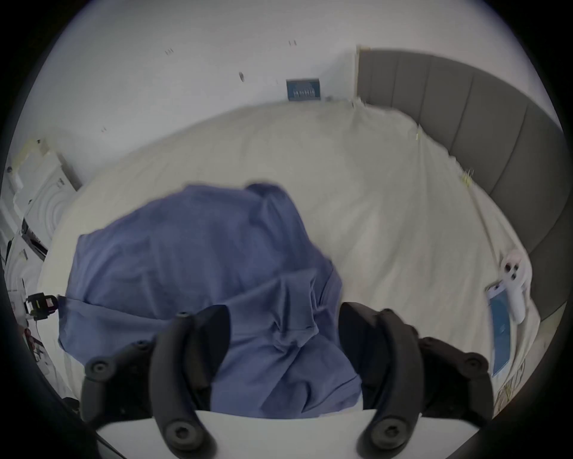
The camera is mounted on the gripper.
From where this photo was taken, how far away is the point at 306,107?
0.550 metres
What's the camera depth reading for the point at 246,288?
0.182 metres
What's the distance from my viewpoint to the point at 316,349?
0.152 metres
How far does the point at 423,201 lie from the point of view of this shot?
0.219 metres
